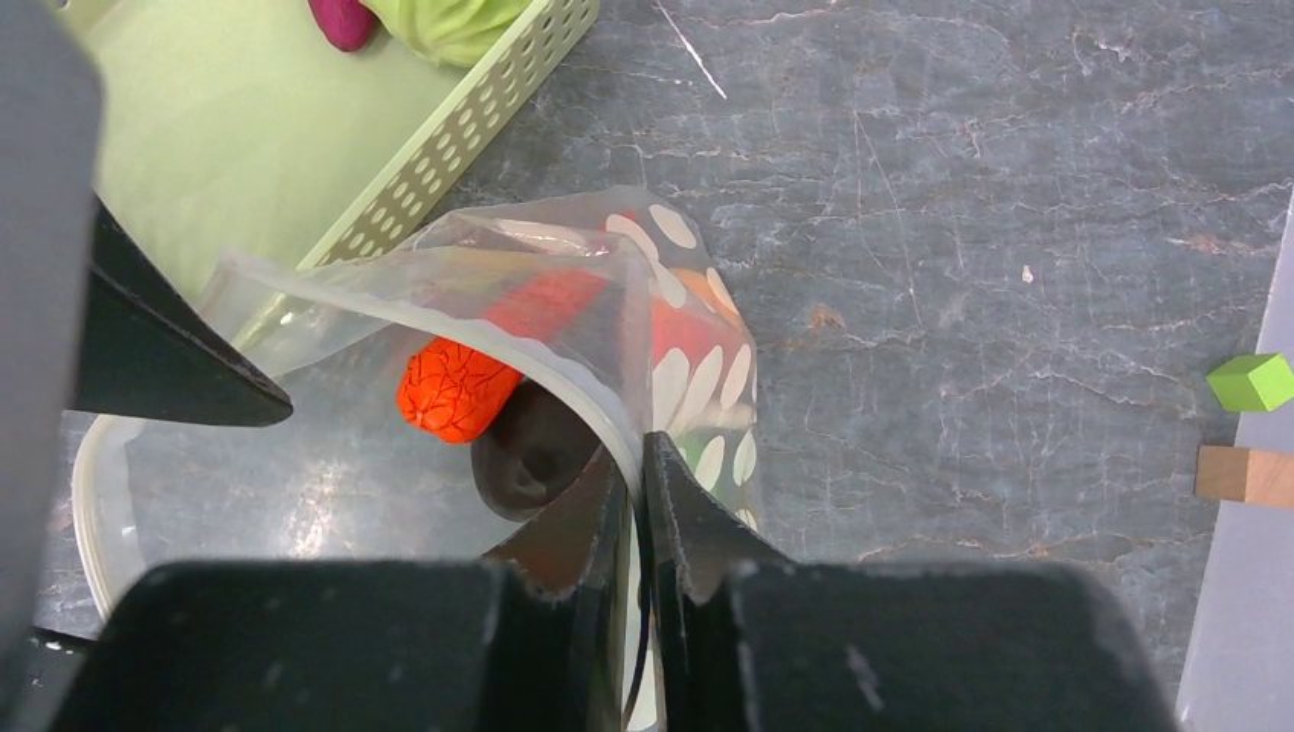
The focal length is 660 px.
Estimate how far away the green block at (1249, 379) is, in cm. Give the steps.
True span ~ 3.3 cm
Endpoints: (1248, 354), (1252, 412)
Span in the image = sqrt((1252 - 1248)**2 + (412 - 354)**2) = 58 px
Distance from the camera = focal length * true span / span in the image = 660 * 3.3 / 58 = 37.6 cm
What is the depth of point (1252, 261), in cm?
39.0
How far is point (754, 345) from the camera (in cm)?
36.0
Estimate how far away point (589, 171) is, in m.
0.357
